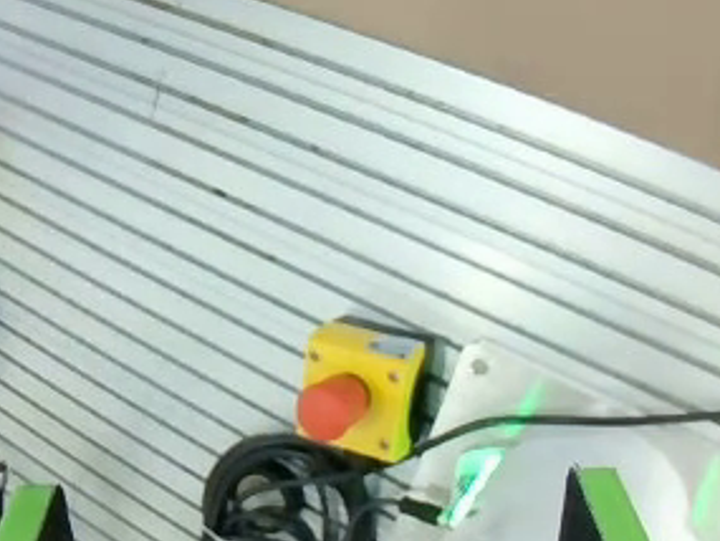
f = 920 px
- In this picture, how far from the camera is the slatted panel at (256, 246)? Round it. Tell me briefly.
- The depth is 68 cm.
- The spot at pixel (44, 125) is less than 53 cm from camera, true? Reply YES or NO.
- NO
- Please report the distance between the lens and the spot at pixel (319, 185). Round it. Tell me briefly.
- I'd estimate 64 cm.
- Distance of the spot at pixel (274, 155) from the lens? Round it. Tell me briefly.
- It's roughly 65 cm from the lens.
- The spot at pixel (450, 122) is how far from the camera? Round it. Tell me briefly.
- 59 cm from the camera.
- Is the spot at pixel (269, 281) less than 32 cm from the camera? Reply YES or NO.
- NO
